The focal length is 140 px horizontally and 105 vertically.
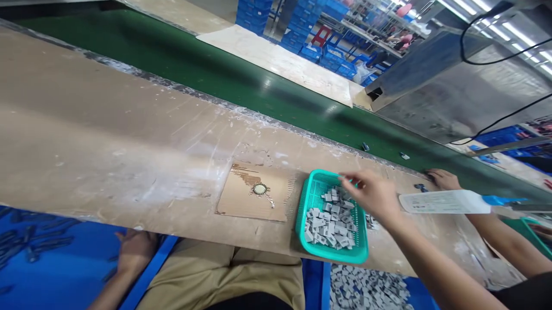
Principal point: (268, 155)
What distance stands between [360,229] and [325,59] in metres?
3.352

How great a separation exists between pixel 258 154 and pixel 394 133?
84.1 centimetres

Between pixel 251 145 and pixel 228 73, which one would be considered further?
pixel 228 73

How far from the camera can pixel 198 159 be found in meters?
0.310

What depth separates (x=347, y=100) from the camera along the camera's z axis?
2.373ft

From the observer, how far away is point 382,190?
24.3cm

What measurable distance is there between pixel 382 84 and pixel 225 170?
3.616ft

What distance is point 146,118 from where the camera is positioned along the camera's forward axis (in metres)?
0.316

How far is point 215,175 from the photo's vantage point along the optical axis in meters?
0.303

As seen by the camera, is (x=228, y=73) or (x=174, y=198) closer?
(x=174, y=198)

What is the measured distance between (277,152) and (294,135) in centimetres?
11.0

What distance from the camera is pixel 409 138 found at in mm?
806

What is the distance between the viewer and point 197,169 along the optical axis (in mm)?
299

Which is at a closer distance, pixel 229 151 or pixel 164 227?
pixel 164 227

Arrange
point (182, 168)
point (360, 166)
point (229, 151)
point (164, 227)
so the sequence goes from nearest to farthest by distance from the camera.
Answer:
1. point (164, 227)
2. point (182, 168)
3. point (229, 151)
4. point (360, 166)

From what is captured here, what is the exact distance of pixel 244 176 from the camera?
31.7 cm

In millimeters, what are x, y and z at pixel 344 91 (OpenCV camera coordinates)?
(435, -483, 785)

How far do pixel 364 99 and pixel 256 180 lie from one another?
3.313ft

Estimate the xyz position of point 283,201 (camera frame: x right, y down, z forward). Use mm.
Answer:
(35, 142, 312)

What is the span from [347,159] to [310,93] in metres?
0.424

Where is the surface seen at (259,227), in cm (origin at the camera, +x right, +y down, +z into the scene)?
(-1.9, 19.4, 27.5)

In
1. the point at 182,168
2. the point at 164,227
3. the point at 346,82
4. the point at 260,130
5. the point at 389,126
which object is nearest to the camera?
the point at 164,227

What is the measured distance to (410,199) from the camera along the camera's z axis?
430 mm
